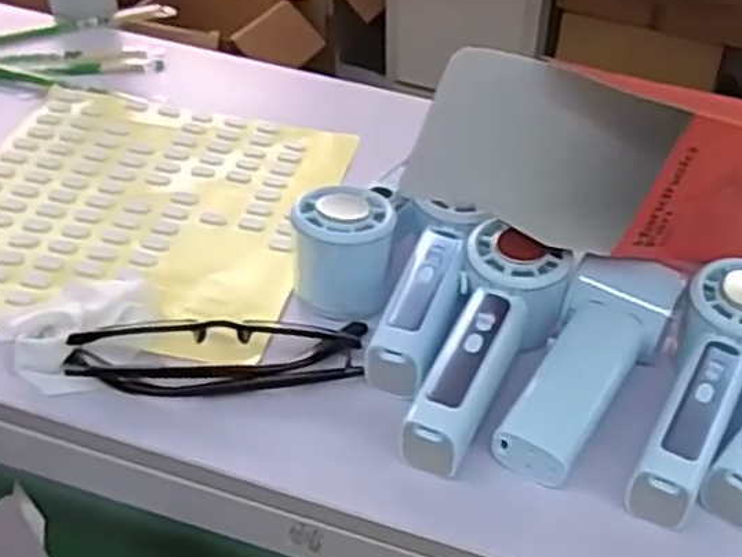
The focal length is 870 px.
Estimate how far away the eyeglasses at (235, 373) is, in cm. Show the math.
Edges: (62, 368), (363, 368)
Real size ≈ 15.9 cm
Size in pixels = 363 - 62 = 301 px
Depth = focal length * real size / size in pixels = 870 * 15.9 / 301 = 46.0 cm
